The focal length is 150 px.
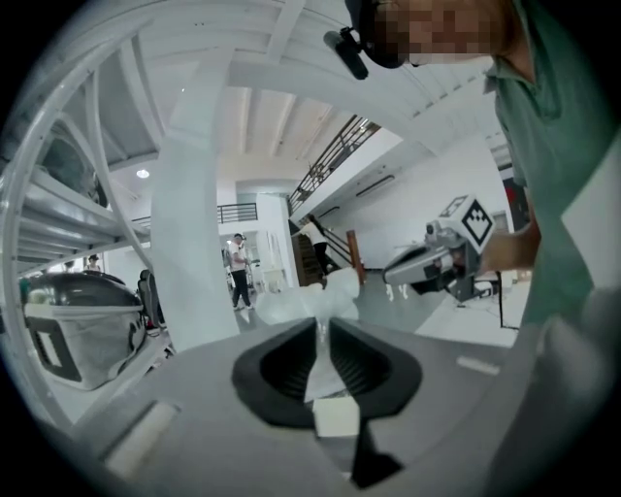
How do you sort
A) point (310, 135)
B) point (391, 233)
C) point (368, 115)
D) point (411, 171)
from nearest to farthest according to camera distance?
1. point (368, 115)
2. point (411, 171)
3. point (391, 233)
4. point (310, 135)

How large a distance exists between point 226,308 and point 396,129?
8.590 ft

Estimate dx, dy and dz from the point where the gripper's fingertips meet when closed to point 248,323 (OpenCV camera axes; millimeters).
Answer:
(-1126, 1205, 2011)

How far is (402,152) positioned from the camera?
2.466 meters

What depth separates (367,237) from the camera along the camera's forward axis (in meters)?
4.586

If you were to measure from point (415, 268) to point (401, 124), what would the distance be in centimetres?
239.9

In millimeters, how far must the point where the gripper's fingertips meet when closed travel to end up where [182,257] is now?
525

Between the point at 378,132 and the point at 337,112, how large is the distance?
3653 mm

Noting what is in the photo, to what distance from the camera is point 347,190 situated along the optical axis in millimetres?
4138

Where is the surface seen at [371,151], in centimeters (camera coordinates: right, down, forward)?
(102.8, -181.5, 239.3)

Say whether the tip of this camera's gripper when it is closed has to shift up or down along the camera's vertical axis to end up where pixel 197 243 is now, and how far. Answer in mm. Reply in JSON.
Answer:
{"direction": "up", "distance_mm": 68}

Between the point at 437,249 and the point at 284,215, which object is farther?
the point at 284,215

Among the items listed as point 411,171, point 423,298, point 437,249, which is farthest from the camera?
point 411,171

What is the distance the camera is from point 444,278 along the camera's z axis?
0.201m

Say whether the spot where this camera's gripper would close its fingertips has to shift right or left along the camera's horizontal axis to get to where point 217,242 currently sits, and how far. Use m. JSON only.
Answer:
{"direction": "left", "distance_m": 0.460}

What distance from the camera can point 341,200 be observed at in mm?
4787

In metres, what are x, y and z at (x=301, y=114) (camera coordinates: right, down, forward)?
(-0.565, -4.843, 4.196)

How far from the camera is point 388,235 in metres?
3.878

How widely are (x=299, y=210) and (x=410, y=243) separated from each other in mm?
3995

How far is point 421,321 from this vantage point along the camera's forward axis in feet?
4.431

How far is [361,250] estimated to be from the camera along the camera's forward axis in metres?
4.924

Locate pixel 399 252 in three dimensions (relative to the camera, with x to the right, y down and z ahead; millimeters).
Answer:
(1973, 131, 3234)

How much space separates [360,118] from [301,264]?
347.0 cm

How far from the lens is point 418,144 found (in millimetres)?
2159

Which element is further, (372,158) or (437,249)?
(372,158)

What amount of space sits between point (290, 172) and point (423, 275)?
7355mm

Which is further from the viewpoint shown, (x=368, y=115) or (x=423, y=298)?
(x=423, y=298)
